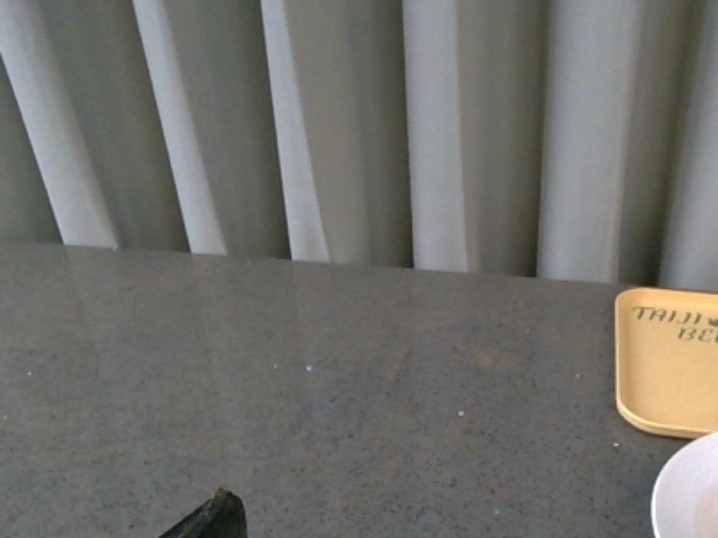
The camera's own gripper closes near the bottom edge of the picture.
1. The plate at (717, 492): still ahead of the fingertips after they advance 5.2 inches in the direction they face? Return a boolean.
true
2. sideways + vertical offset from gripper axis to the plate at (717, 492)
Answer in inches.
right: 5.9 inches, down: 8.4 inches
